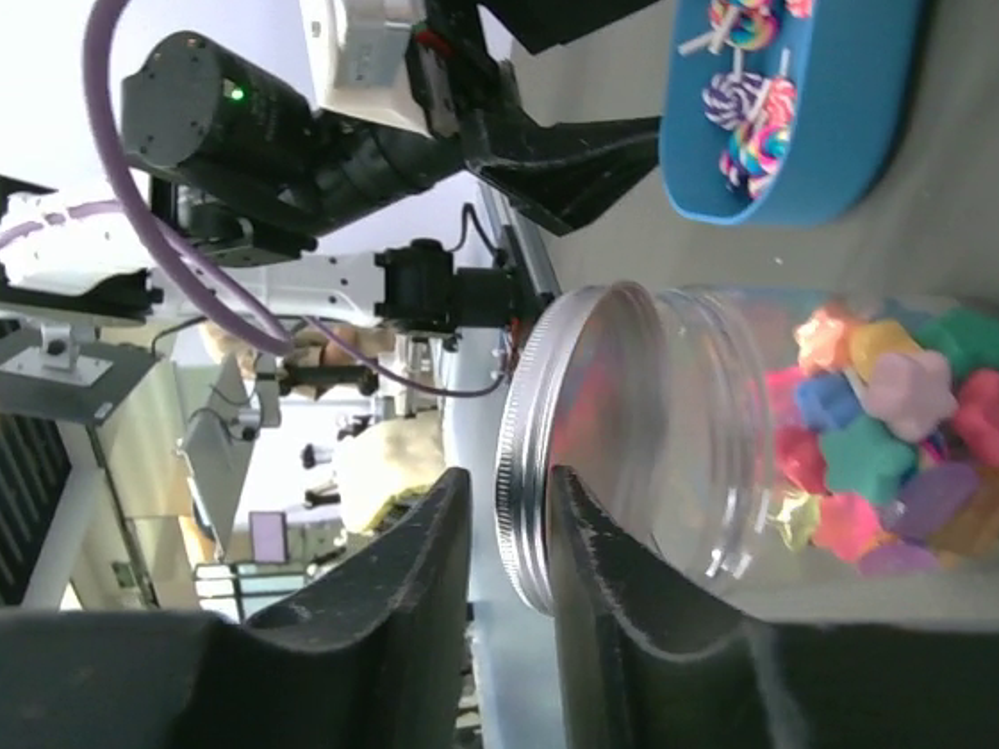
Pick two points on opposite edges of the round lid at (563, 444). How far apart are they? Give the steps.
True span ≈ 3.5 cm
Endpoints: (499, 437), (655, 456)
Span in the image = √((655 - 499)² + (456 - 437)²) = 157 px
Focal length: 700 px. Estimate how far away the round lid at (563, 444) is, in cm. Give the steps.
Distance from the camera = focal length × true span / span in the image = 700 × 3.5 / 157 = 15.6 cm
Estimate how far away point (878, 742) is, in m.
0.030
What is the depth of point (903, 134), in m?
0.228
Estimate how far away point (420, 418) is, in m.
2.156
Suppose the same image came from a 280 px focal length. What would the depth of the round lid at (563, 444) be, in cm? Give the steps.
Distance from the camera = focal length × true span / span in the image = 280 × 3.5 / 157 = 6.2 cm
